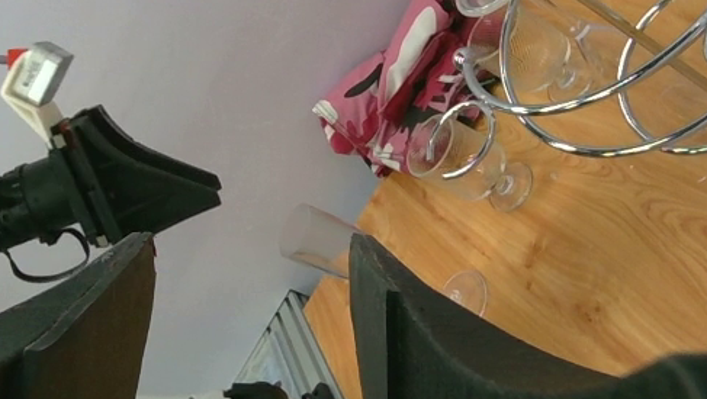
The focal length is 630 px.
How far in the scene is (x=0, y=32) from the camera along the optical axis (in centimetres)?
71.5

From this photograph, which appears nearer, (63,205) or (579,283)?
(63,205)

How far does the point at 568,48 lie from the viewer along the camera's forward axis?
27.15 inches

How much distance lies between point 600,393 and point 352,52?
871 mm

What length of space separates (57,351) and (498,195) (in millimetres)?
635

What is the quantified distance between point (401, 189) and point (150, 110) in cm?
35.6

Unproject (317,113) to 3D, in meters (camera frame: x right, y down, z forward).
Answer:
(-0.052, -0.120, 0.869)

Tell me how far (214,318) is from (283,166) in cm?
27.2

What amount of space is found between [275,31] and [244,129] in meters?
0.14

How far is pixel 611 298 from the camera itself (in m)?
0.54

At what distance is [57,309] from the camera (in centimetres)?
9.1

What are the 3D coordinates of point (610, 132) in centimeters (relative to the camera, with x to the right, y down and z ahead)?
(23.4, -6.3, 60.4)

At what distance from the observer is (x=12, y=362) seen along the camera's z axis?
69 millimetres

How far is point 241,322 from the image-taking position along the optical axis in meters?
1.00

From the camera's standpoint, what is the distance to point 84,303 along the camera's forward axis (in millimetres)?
93

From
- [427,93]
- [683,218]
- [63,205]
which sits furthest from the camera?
[427,93]

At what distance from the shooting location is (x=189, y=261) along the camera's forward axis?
3.036ft

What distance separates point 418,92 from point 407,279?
0.74 meters

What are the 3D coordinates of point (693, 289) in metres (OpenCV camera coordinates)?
(0.243, 0.064, 0.488)

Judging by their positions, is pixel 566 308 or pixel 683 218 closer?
pixel 683 218

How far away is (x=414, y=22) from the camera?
805 mm

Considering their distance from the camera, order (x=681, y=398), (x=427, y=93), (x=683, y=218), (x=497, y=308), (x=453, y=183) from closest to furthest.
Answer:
(x=681, y=398)
(x=683, y=218)
(x=497, y=308)
(x=453, y=183)
(x=427, y=93)

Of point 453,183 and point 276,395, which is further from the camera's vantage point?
point 453,183
